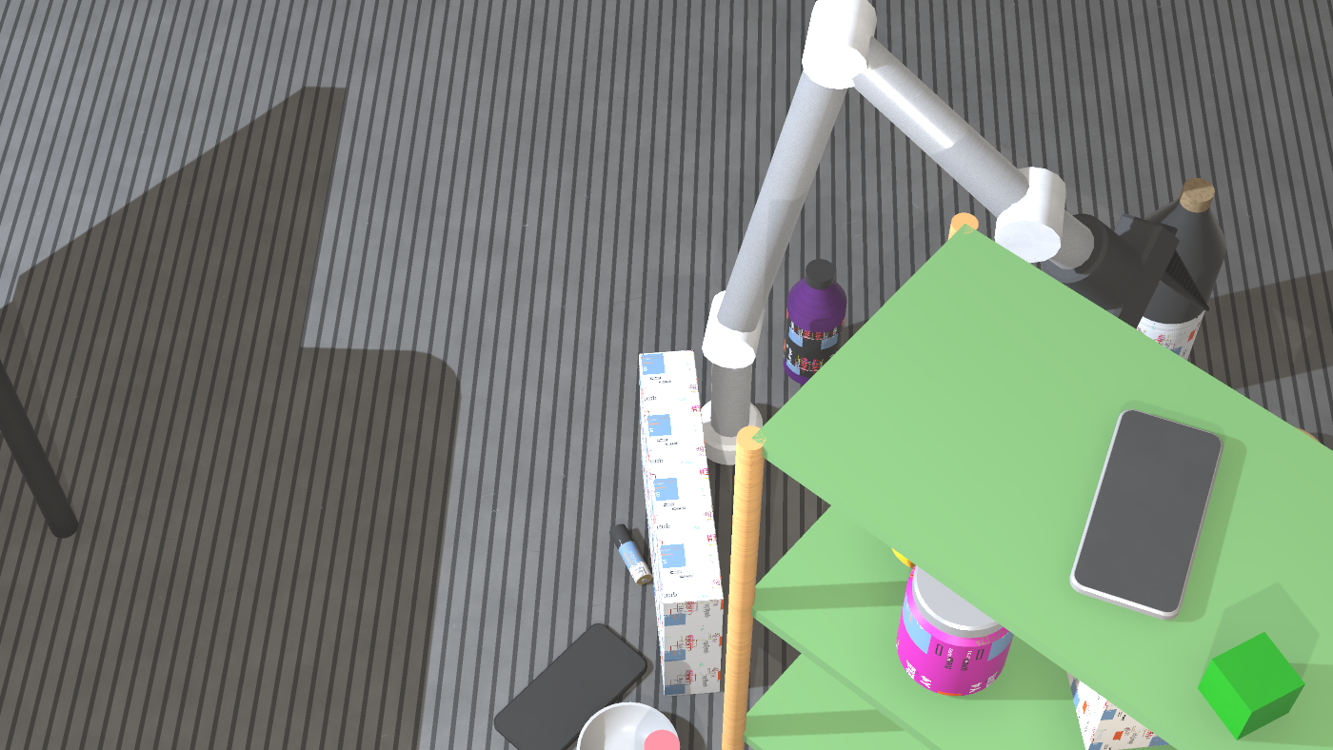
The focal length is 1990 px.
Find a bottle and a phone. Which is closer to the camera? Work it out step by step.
Bottle: at (813, 321), depth ≈ 204.8 cm
Phone: at (1147, 514), depth ≈ 125.5 cm
Depths: 125.5 < 204.8
Closer: phone
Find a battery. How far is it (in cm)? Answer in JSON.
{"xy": [630, 554], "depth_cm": 200.2}
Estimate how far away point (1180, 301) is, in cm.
196.4
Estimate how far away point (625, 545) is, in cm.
200.8
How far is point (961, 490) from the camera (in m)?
1.275
